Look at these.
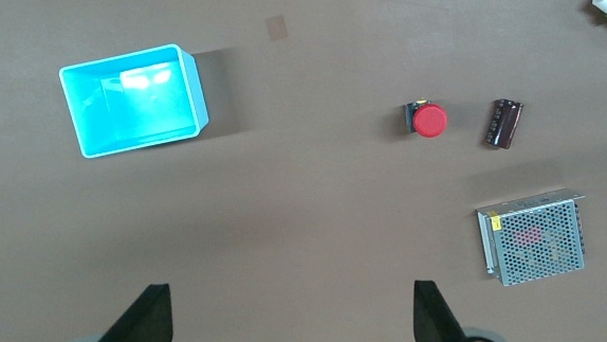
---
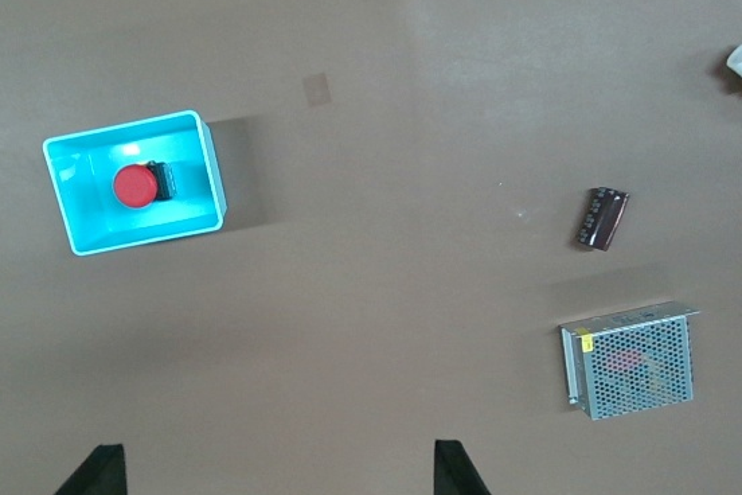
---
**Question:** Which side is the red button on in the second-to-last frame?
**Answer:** right

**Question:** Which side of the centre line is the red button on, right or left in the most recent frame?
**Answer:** left

